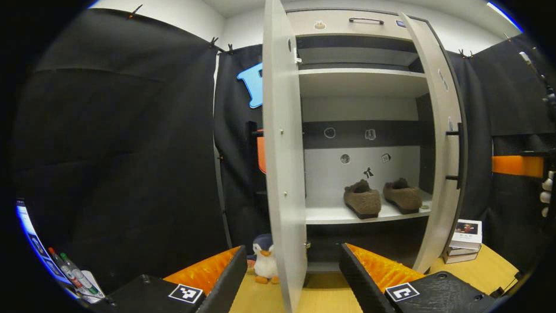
At what distance from the camera does the penguin plushie at (263,258) appear?
631 mm
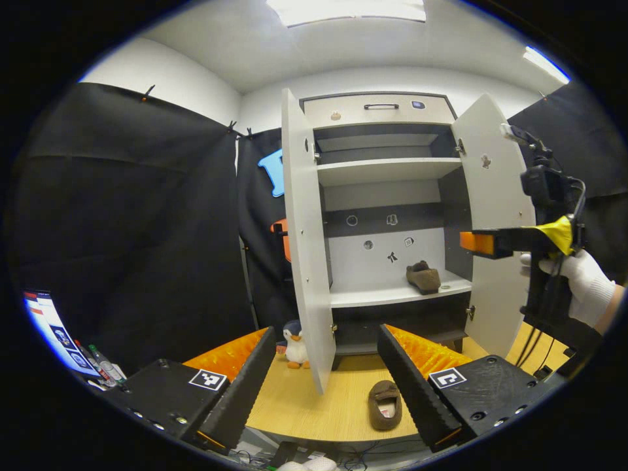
At what distance from the camera does the point at (345,381) appear?
510 mm
